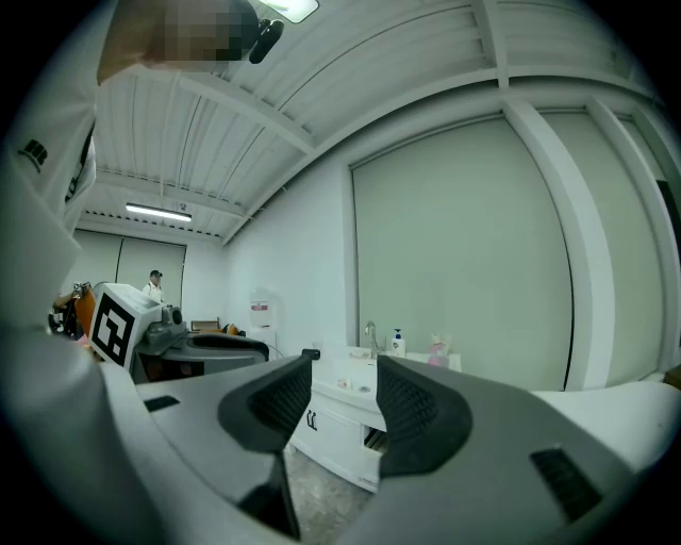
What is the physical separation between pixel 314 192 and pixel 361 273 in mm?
1083

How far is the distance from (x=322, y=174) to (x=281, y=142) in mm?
654

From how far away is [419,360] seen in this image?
2.822ft

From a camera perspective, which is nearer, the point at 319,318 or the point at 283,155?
the point at 319,318

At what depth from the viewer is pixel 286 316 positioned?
1771 millimetres

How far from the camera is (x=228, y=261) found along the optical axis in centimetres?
375.6

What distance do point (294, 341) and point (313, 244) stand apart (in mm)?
1061

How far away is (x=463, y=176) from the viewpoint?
918mm

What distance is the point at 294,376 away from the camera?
0.267ft

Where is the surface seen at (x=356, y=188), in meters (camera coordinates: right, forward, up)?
(0.161, 1.538, 0.898)

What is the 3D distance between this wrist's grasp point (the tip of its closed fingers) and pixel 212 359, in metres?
0.11

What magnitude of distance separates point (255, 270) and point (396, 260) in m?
2.21

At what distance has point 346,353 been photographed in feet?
3.58

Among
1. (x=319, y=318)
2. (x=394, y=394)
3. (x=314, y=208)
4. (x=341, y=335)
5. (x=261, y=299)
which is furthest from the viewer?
(x=261, y=299)

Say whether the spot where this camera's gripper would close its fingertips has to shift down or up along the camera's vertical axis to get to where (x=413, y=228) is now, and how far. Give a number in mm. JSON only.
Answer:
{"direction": "up", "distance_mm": 418}

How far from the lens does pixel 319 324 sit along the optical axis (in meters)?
1.43

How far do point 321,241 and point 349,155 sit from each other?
0.97 metres

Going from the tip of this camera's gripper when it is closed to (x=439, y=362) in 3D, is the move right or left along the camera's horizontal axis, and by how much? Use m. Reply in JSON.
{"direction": "right", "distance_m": 0.446}

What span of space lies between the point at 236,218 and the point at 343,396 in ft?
12.19

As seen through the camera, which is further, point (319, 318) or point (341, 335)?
point (319, 318)

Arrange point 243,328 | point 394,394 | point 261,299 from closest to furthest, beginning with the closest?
point 394,394, point 261,299, point 243,328

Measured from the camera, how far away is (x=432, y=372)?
0.242 ft

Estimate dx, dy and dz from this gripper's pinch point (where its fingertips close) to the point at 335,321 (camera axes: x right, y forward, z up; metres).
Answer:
(-0.041, 1.209, -0.336)

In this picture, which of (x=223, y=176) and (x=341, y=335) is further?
(x=223, y=176)

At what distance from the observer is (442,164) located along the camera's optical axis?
1020mm

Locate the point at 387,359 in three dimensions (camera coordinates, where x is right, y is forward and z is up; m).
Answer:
(0.032, 0.102, -0.058)

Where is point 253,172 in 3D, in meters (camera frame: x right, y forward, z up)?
(-1.263, 1.917, 1.483)
